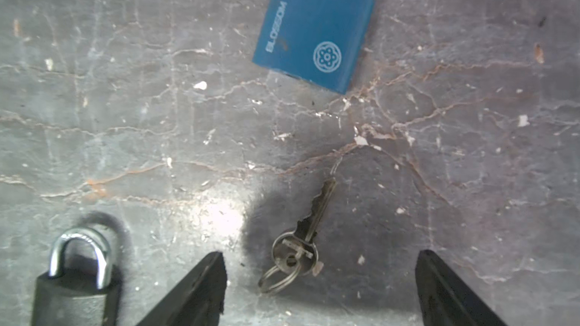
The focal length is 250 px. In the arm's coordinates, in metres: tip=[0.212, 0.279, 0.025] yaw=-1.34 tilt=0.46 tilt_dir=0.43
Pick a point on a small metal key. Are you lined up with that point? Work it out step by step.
Small metal key: at (313, 218)
Going straight down, the gripper lands at: (322, 250)
Gap right in the picture ≈ -0.004 m
Gap up in the picture ≈ 0.013 m
Picture right, in the arm's axes = (cos(yaw), sin(yaw)) = (cos(-1.34), sin(-1.34)) = (0.229, -0.973)
Picture up, in the arm's axes = (-sin(yaw), cos(yaw)) = (0.973, 0.229)
Move = gap right × picture right + gap up × picture up = -0.004 × (0.229, -0.973) + 0.013 × (0.973, 0.229) = (0.012, 0.007) m
Target = tip + move = (0.212, 0.279) + (0.012, 0.007) = (0.224, 0.286) m
Length of the move = √(0.012² + 0.007²) = 0.014 m
Lined up (within 0.02 m)? 0.014 < 0.02, so yes
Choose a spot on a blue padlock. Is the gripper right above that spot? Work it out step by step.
Blue padlock: at (313, 34)
Going straight down, the gripper lands at: (322, 250)
Gap right in the picture ≈ -0.002 m
Gap up in the picture ≈ 0.081 m
Picture right, in the arm's axes = (cos(yaw), sin(yaw)) = (cos(-1.34), sin(-1.34)) = (0.229, -0.973)
Picture up, in the arm's axes = (-sin(yaw), cos(yaw)) = (0.973, 0.229)
Move = gap right × picture right + gap up × picture up = -0.002 × (0.229, -0.973) + 0.081 × (0.973, 0.229) = (0.078, 0.020) m
Target = tip + move = (0.212, 0.279) + (0.078, 0.020) = (0.290, 0.299) m
Length of the move = √(0.078² + 0.020²) = 0.081 m
Lined up (within 0.02 m)? 0.081 ≥ 0.02, so no
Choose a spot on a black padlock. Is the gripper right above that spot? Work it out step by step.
Black padlock: at (72, 308)
Going straight down, the gripper lands at: (322, 250)
Gap right in the picture ≈ -0.104 m
Gap up in the picture ≈ -0.022 m
Picture right, in the arm's axes = (cos(yaw), sin(yaw)) = (cos(-1.34), sin(-1.34)) = (0.229, -0.973)
Picture up, in the arm's axes = (-sin(yaw), cos(yaw)) = (0.973, 0.229)
Move = gap right × picture right + gap up × picture up = -0.104 × (0.229, -0.973) + (-0.022) × (0.973, 0.229) = (-0.045, 0.096) m
Target = tip + move = (0.212, 0.279) + (-0.045, 0.096) = (0.167, 0.375) m
Length of the move = √((-0.045)² + 0.096²) = 0.106 m
Lined up (within 0.02 m)? 0.106 ≥ 0.02, so no
